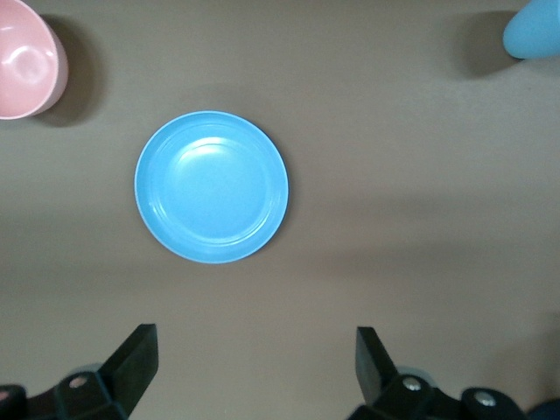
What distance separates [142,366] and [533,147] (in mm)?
527

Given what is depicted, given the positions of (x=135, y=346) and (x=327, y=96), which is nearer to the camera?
(x=135, y=346)

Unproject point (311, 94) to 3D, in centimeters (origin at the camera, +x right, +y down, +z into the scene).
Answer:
(3.8, -15.2, 43.8)

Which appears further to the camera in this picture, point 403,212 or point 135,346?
point 403,212

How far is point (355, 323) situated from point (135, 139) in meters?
0.406

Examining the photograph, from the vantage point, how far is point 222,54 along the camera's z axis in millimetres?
428

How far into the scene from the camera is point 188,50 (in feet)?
1.401

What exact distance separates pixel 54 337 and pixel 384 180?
0.538 metres

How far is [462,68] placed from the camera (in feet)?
1.416

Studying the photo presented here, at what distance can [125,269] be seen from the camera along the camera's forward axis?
48.5cm

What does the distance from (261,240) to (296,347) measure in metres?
0.183

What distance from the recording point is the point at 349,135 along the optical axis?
448 mm

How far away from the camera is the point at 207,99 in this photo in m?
0.439

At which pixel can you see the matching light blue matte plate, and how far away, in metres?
[212, 186], 0.456 metres

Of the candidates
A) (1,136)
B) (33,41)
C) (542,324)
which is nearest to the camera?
(33,41)

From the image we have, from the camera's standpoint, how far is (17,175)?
45.8 centimetres

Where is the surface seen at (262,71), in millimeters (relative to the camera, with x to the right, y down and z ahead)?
(-25, -179, 432)

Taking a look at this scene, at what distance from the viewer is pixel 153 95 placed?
438 millimetres
